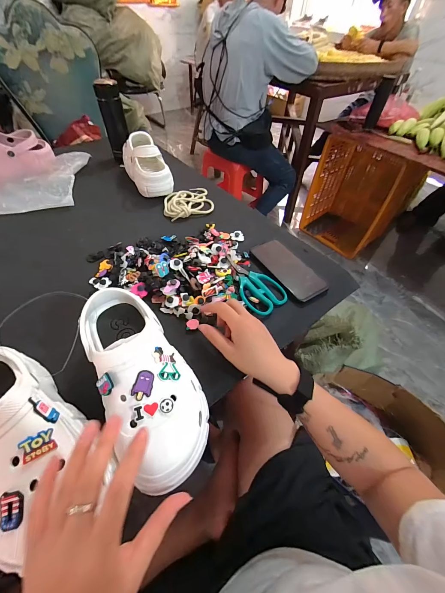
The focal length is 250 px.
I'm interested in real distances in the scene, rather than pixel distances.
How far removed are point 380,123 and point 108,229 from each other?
1.600m

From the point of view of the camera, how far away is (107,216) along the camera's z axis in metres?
0.608

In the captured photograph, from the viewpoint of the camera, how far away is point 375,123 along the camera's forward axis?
1.375 metres

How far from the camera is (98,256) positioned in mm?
514

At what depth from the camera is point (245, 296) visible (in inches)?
17.18

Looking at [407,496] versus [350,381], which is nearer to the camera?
[407,496]

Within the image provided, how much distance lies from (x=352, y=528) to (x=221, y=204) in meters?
0.759

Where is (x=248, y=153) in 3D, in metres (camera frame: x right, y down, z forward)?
(0.151, -0.836, 1.439)

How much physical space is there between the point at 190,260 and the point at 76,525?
0.367 m

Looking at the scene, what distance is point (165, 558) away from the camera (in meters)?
0.482

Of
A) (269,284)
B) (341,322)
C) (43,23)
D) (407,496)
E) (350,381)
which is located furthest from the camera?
(43,23)

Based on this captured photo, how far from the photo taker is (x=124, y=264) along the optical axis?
19.38 inches

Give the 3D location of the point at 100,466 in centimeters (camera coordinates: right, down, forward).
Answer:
(-9.7, 13.5, 19.6)

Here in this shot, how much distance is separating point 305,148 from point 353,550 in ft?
5.829

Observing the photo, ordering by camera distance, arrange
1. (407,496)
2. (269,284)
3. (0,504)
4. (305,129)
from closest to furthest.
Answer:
(0,504) → (407,496) → (269,284) → (305,129)

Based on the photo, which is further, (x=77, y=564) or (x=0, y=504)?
(x=0, y=504)

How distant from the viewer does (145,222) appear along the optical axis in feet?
1.958

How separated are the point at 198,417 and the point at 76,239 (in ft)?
1.609

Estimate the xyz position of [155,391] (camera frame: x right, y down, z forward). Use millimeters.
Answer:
(-70, 100, 258)

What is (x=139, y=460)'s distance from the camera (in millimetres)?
201

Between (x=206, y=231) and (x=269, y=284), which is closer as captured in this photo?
(x=269, y=284)

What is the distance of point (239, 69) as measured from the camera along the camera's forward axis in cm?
113.2

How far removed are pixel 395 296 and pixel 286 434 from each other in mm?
1365
